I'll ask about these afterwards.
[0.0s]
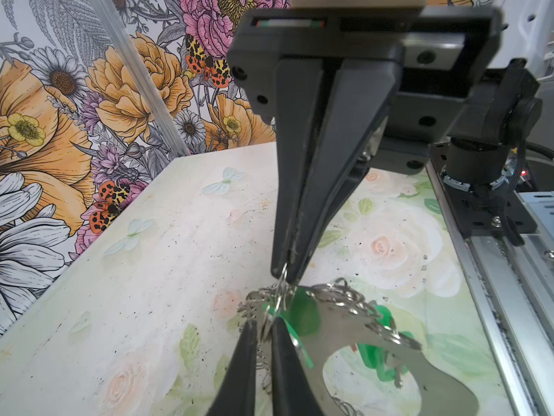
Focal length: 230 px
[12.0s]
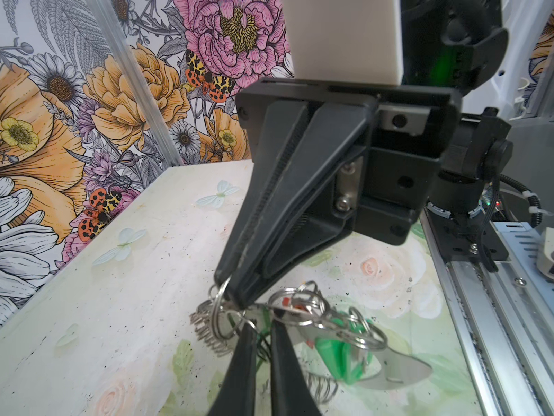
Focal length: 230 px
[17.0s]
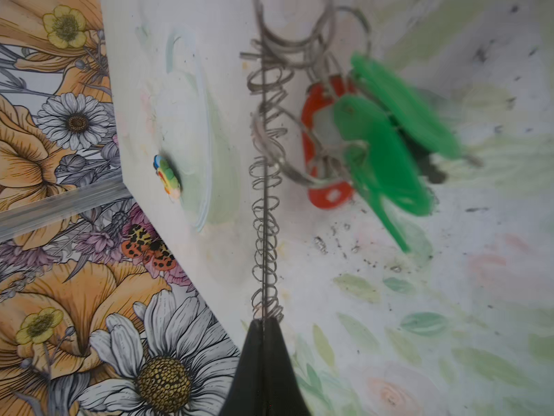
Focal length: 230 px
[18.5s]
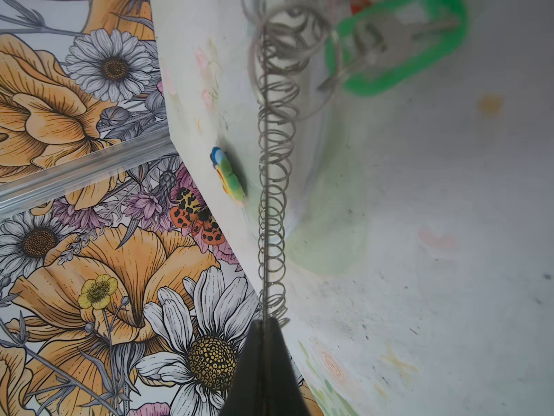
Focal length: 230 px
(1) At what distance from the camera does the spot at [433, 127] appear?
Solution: 95 mm
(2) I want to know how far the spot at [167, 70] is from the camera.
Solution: 326 mm
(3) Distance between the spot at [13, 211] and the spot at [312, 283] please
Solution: 569 mm
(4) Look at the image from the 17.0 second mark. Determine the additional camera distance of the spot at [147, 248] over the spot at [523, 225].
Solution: 447 mm
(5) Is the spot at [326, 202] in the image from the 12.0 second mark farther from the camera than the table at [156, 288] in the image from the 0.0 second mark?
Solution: No
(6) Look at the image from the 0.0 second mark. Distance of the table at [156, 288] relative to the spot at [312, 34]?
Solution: 409 mm
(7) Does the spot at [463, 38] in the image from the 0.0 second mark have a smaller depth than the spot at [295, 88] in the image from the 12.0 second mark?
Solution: Yes
